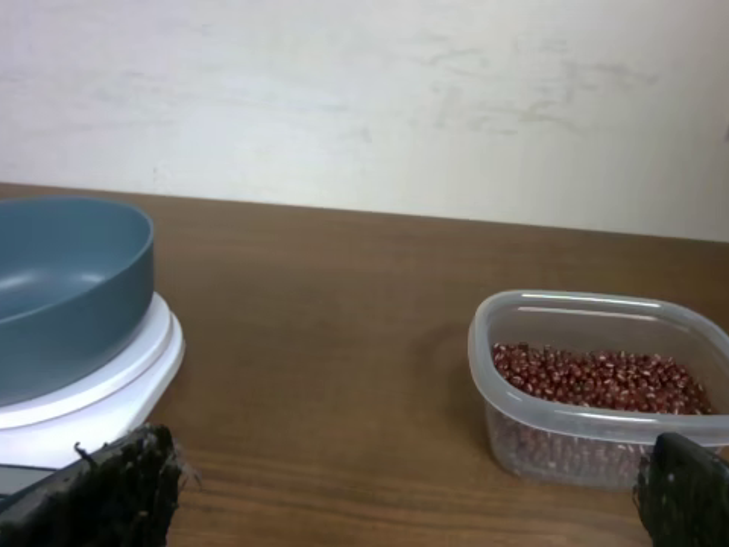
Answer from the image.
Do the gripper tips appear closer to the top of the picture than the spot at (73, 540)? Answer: Yes.
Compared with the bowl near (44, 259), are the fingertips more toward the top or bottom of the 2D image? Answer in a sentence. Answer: The fingertips are nearer the bottom of the 2D image than the bowl near (44, 259).
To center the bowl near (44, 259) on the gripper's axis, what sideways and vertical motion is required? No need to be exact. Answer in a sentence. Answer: The sideways and vertical offset from the gripper's axis to the bowl near (44, 259) is 27 cm to the left and 7 cm down.
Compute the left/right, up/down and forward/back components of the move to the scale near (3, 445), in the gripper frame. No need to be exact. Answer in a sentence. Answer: The gripper should go 22 cm to the left, 12 cm down and 13 cm forward.
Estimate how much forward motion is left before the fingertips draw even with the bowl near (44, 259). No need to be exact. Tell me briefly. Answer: 25 cm more.
